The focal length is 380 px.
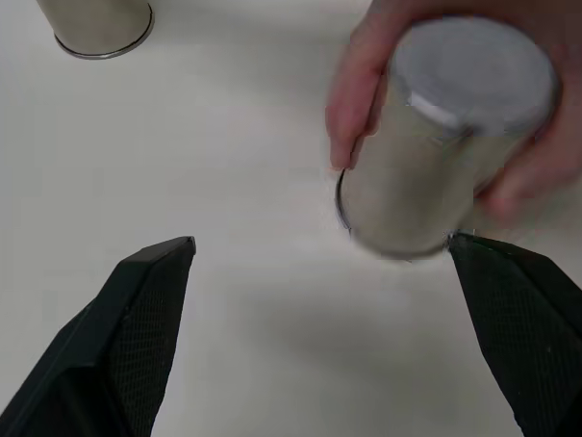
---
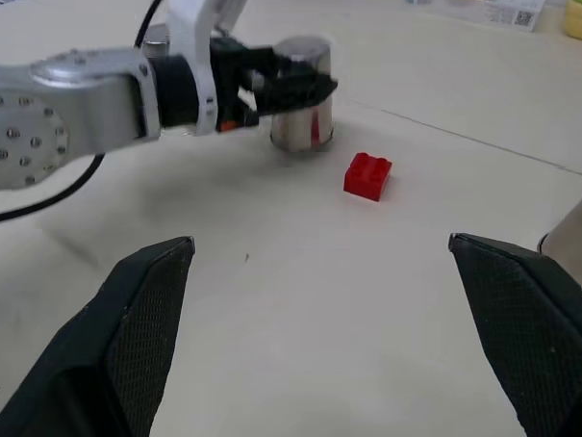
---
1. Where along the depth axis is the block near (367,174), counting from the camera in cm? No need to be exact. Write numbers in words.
Thirty centimetres.
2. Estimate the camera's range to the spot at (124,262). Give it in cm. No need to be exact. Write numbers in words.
Eight centimetres.
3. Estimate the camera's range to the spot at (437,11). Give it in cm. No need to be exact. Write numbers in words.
Fifty-seven centimetres.
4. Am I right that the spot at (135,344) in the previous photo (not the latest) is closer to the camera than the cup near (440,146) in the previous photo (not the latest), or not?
Yes.
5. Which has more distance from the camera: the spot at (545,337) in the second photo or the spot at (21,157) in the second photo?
The spot at (21,157) in the second photo.
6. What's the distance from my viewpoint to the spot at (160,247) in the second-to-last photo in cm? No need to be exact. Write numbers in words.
Nine centimetres.
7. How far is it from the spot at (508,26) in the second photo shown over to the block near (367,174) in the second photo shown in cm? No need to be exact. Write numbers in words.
Forty-one centimetres.
